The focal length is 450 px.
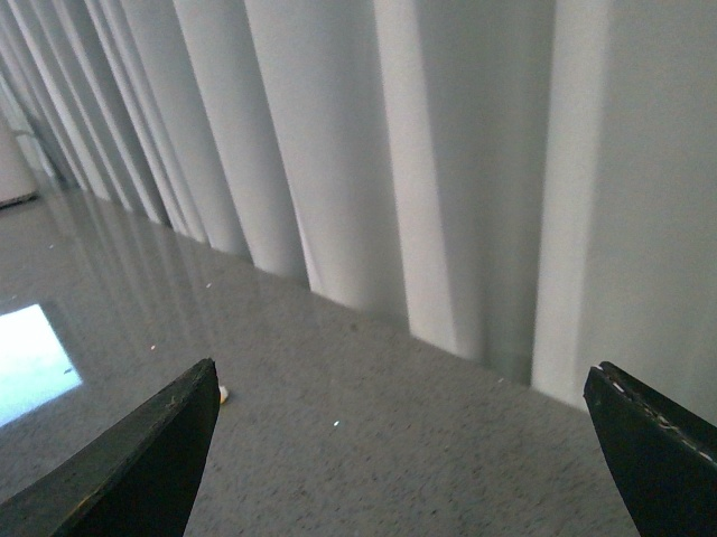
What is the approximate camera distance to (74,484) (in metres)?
0.062

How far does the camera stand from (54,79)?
1017 mm

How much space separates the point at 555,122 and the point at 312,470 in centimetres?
30.3

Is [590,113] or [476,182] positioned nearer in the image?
[590,113]

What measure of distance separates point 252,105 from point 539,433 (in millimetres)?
460

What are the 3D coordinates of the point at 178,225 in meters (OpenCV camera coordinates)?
(-0.354, -0.096, 0.874)

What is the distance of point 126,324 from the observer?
1.918 ft

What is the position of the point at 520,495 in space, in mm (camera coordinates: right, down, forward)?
(112, 153, 306)

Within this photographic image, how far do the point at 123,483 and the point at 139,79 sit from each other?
2.469ft

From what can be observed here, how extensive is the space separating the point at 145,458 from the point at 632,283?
0.326 m

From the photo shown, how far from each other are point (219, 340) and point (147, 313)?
14.8 centimetres

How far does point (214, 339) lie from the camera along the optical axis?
526 mm

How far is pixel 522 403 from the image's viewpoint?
1.249 feet

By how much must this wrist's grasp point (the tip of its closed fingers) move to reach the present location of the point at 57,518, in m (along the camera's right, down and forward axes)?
(-0.047, 0.009, -0.043)

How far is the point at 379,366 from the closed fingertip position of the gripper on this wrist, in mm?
357

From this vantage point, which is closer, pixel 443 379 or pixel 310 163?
pixel 443 379

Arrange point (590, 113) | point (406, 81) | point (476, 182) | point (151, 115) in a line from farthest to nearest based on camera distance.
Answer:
point (151, 115), point (476, 182), point (406, 81), point (590, 113)

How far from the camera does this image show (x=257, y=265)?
26.85 inches

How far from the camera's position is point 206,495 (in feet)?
1.108

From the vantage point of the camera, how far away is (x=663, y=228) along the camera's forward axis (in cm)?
28.6

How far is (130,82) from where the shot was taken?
72.2 centimetres

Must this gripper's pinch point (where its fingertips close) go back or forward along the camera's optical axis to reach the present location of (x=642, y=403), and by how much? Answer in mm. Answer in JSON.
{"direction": "back", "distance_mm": 19}

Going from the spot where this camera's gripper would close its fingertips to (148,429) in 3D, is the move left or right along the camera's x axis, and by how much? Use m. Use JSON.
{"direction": "left", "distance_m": 0.043}

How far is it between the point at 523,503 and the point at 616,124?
0.249 meters

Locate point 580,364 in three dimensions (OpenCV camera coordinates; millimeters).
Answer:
(173, 70, 345)

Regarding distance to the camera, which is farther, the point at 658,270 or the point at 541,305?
the point at 541,305

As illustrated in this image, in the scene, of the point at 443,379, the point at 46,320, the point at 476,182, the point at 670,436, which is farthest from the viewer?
the point at 46,320
